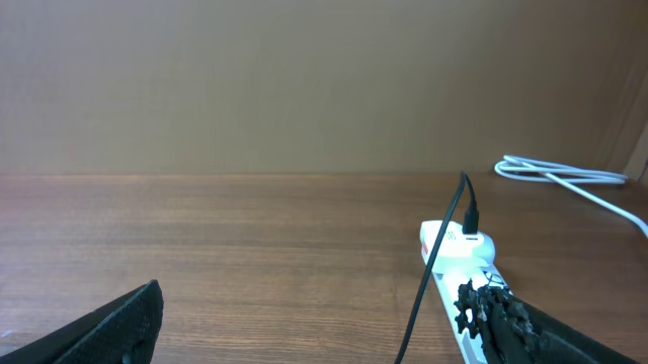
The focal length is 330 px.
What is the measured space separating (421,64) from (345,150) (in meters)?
0.198

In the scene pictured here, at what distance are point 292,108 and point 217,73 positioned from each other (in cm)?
14.1

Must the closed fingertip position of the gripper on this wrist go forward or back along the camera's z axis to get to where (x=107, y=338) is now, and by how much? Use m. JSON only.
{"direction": "back", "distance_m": 0.024}

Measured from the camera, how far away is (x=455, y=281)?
0.328 m

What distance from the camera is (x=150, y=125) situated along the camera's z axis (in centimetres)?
60.7

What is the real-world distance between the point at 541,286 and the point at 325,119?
404 mm

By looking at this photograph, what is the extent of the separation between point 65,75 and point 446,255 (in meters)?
0.675

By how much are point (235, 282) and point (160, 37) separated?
428 mm

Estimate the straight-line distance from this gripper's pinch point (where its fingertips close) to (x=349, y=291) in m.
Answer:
0.272

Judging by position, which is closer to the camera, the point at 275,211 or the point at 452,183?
the point at 275,211

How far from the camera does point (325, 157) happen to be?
0.628m

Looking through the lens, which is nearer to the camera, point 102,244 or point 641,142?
point 102,244

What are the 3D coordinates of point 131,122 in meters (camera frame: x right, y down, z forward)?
(-0.352, -0.108, 0.605)

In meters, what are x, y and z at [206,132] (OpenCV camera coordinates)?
(-0.214, -0.090, 0.611)

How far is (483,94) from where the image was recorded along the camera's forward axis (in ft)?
1.870

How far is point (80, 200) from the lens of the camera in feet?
1.813

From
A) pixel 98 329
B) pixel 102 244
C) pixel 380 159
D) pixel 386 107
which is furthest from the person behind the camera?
pixel 380 159

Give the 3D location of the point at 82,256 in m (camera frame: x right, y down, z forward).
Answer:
(-0.304, 0.096, 0.414)

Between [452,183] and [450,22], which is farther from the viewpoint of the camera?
[452,183]

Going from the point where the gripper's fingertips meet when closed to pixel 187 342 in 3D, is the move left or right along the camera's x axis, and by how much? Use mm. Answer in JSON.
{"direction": "left", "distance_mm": 121}

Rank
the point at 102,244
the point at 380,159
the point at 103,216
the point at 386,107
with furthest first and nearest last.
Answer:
the point at 380,159 → the point at 386,107 → the point at 103,216 → the point at 102,244

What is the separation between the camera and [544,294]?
1.127ft

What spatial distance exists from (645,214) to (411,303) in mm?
427

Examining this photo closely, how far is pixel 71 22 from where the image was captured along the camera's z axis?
0.533m

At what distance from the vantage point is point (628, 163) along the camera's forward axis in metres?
0.611

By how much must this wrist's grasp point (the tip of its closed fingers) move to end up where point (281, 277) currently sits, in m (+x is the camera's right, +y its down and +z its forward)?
(-0.044, 0.075, 0.278)

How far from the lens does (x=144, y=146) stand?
2.050 feet
